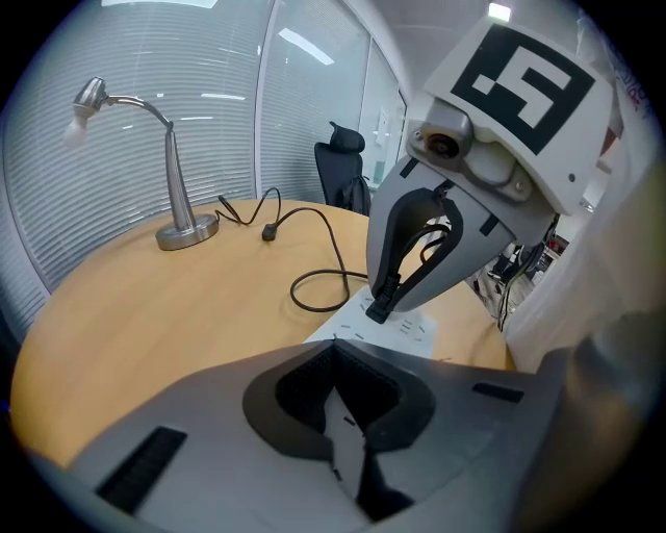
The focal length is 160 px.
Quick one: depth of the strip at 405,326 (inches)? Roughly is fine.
5 inches

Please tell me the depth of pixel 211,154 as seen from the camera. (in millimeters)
488 millimeters

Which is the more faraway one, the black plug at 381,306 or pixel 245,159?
pixel 245,159

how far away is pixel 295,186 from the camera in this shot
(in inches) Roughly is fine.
38 inches

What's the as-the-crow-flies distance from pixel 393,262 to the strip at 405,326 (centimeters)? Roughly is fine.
6 centimeters

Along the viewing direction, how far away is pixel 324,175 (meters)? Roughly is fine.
0.83 meters

